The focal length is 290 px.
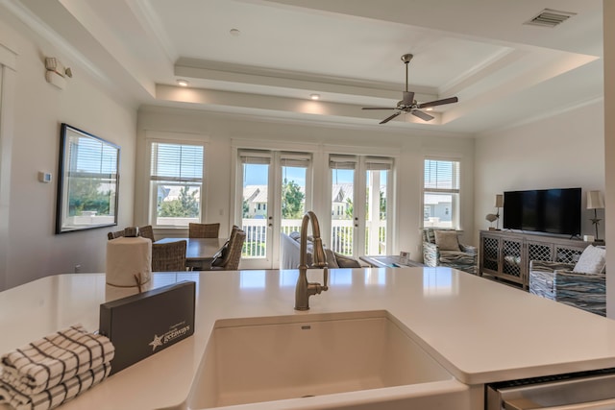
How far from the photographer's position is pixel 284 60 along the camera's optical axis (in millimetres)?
3873

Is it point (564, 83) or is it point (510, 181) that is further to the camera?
point (510, 181)

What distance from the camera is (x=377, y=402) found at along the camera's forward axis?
61 cm

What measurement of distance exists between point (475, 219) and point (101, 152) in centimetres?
664

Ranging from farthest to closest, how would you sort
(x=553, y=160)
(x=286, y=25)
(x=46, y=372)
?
1. (x=553, y=160)
2. (x=286, y=25)
3. (x=46, y=372)

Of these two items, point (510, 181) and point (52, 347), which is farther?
point (510, 181)

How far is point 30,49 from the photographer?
8.30 ft

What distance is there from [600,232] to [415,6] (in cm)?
404

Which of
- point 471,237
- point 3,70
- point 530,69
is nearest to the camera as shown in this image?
point 3,70

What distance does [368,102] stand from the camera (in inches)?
190

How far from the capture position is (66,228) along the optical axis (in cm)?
307

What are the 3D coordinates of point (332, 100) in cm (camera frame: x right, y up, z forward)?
(41, 175, 482)

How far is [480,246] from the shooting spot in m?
5.36

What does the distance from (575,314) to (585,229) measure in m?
4.18

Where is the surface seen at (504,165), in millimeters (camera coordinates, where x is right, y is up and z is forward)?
(3677, 734, 5367)

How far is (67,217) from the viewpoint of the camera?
3076 mm

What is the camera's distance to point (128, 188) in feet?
14.9

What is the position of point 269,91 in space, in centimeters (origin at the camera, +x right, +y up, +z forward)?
(-59, 176, 448)

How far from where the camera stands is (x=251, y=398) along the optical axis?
3.00 feet

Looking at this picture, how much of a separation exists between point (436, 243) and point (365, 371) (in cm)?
484

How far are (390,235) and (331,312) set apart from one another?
16.6 ft

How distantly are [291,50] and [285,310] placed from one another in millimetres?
3461

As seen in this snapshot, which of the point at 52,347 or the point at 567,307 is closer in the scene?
the point at 52,347
